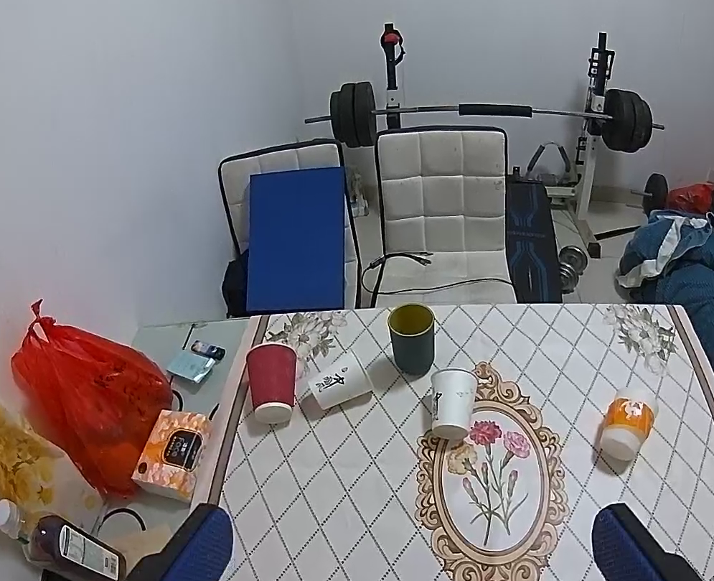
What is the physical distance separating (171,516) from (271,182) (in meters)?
1.01

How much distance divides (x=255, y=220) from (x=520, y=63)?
1.63 meters

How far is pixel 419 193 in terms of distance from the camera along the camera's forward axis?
1.38 metres

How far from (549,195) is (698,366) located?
188.9 centimetres

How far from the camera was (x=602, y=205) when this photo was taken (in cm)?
239.6

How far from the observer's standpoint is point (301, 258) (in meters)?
1.30

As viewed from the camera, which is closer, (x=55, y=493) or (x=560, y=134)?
(x=55, y=493)

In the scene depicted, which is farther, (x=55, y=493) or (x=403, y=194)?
(x=403, y=194)

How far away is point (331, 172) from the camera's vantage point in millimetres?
1316

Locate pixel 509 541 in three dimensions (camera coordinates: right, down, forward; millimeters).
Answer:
(196, 325, 482)

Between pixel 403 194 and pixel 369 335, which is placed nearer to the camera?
pixel 369 335

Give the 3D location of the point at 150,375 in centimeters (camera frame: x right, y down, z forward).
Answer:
(-36.6, 13.3, 70.3)

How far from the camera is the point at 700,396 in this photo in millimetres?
584

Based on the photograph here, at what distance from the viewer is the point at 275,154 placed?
1.33 m

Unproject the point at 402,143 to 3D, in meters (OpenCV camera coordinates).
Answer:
(0.127, -0.454, 1.299)

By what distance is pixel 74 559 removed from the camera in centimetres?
41.9

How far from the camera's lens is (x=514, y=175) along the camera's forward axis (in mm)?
2355

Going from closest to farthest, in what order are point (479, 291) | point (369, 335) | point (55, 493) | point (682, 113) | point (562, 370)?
point (55, 493), point (562, 370), point (369, 335), point (479, 291), point (682, 113)

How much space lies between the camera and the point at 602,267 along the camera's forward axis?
6.419 ft

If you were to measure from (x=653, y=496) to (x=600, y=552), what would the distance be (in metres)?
0.57

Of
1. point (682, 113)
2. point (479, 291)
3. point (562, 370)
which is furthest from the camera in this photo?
point (682, 113)

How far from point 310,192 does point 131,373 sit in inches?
31.99

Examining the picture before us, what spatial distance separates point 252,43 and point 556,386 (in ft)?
5.42
